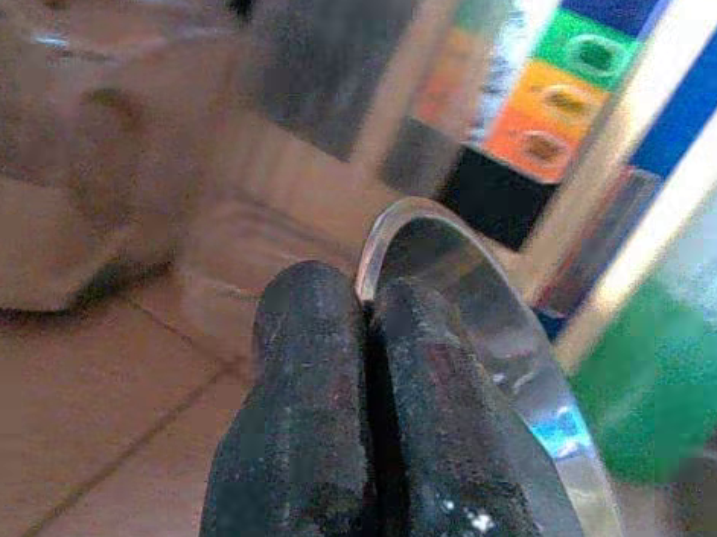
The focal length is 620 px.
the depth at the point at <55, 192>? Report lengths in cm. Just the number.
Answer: 17.8
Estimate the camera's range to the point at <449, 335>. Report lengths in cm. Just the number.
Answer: 7.5
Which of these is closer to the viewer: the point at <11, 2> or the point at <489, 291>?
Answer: point at <11, 2>
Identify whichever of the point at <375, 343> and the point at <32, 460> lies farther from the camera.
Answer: point at <32, 460>
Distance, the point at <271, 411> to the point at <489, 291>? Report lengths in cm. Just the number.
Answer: 13.6
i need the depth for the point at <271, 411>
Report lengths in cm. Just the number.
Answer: 6.3
